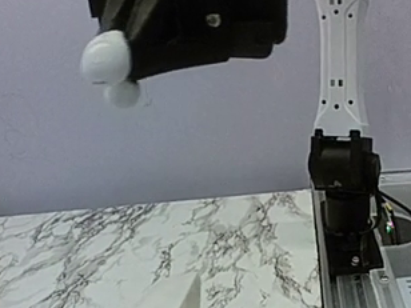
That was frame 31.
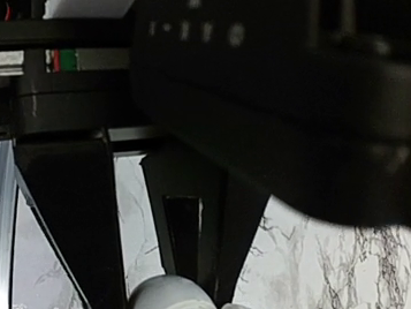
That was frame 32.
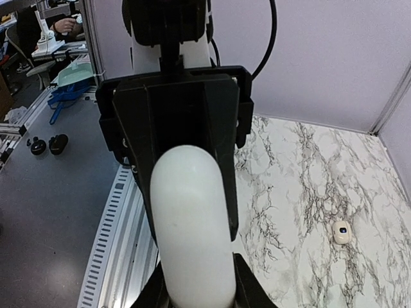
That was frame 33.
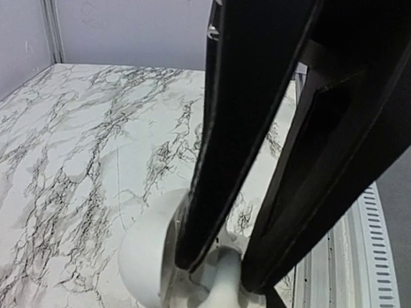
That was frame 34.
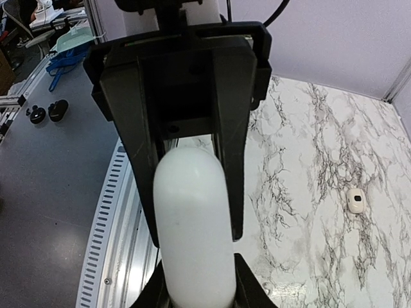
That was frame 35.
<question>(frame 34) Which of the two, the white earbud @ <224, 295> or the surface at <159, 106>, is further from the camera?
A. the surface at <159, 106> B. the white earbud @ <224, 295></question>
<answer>A.</answer>
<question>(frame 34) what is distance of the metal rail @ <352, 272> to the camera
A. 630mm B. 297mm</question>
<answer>B.</answer>
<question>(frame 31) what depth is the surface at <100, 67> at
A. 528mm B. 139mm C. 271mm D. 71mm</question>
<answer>B.</answer>
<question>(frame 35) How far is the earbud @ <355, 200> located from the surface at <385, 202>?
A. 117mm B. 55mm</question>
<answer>A.</answer>
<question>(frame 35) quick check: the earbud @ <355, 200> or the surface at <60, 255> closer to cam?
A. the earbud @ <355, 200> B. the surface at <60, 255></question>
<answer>B.</answer>
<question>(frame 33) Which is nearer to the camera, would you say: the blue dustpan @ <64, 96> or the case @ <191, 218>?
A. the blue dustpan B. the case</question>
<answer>B.</answer>
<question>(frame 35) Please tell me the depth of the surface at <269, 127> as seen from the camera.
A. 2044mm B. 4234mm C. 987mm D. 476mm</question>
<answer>D.</answer>
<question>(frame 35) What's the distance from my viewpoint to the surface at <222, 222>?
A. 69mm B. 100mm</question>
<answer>A.</answer>
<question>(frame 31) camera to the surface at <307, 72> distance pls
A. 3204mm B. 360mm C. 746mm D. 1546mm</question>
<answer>C.</answer>
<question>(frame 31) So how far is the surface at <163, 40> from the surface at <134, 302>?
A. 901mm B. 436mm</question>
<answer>B.</answer>
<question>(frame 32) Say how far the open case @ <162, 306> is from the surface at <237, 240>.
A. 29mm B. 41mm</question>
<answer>A.</answer>
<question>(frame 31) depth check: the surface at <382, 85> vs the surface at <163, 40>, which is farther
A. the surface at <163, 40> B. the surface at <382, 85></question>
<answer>B.</answer>
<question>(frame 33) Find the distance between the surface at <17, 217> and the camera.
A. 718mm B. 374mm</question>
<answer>B.</answer>
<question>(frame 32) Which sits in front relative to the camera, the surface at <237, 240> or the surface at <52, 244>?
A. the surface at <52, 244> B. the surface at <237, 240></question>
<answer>A.</answer>
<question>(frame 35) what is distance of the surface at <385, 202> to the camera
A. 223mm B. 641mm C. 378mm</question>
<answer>C.</answer>
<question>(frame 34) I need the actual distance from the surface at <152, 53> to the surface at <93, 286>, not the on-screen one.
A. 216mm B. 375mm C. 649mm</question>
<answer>C.</answer>
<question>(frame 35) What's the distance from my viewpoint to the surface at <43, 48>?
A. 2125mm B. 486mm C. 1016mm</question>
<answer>C.</answer>
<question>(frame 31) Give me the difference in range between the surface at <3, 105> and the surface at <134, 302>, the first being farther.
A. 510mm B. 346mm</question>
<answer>B.</answer>
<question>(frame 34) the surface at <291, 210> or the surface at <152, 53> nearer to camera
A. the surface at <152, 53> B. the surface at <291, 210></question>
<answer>B.</answer>
